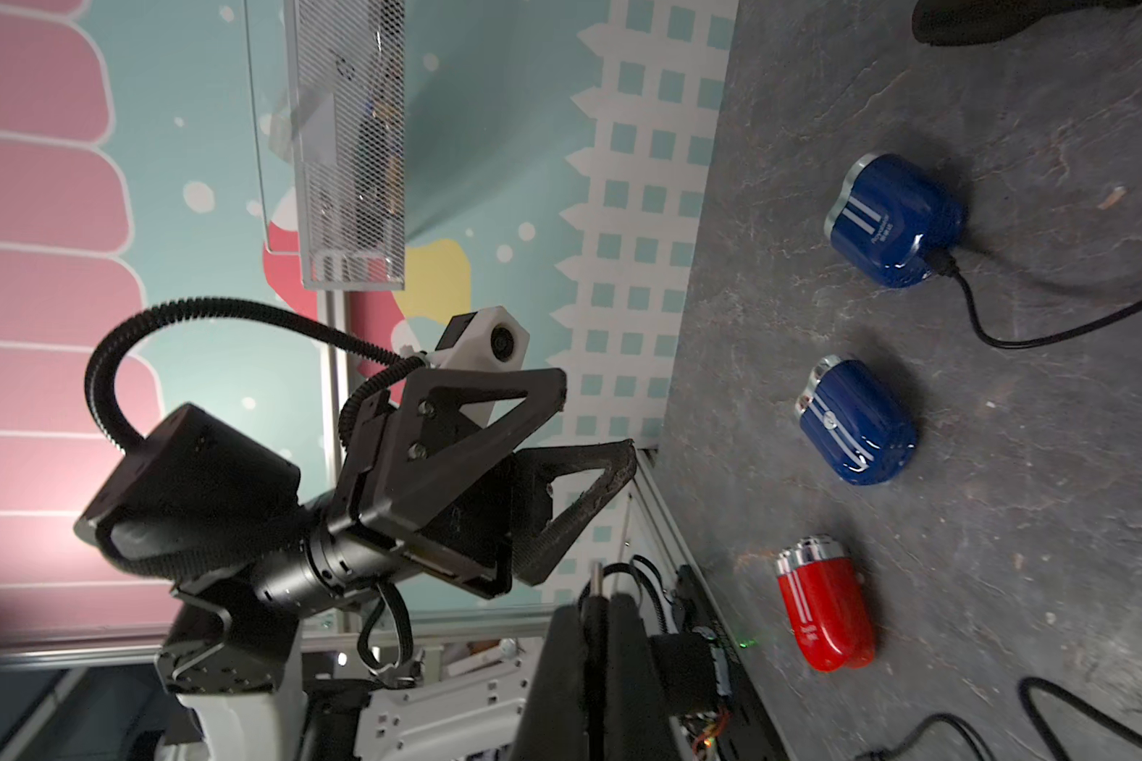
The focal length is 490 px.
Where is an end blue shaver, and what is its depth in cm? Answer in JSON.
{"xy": [896, 215], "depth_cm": 25.6}
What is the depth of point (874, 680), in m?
0.294
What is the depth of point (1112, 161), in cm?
19.2
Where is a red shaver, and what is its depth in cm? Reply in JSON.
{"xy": [819, 583], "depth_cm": 30.2}
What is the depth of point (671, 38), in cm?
56.7
